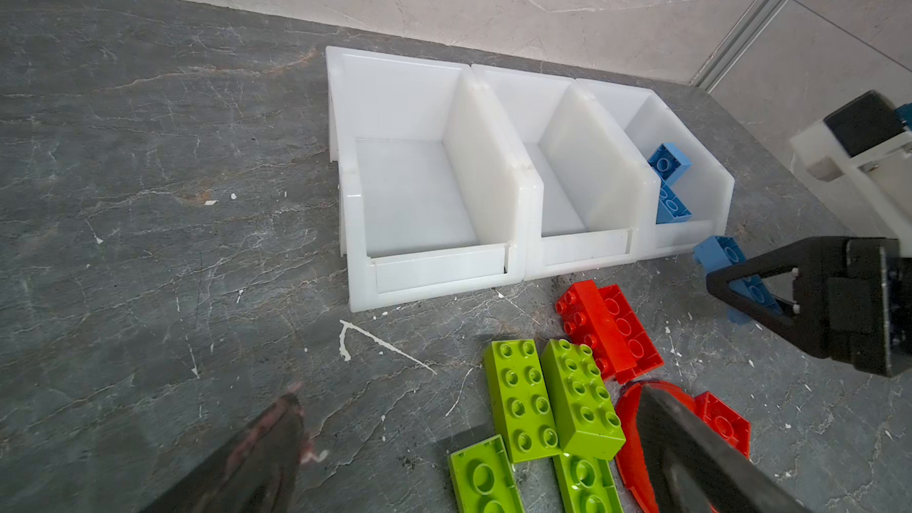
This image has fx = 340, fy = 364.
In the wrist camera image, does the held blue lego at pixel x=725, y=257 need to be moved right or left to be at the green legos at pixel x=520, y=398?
Left

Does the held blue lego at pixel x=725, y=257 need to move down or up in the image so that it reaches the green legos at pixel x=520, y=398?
Down

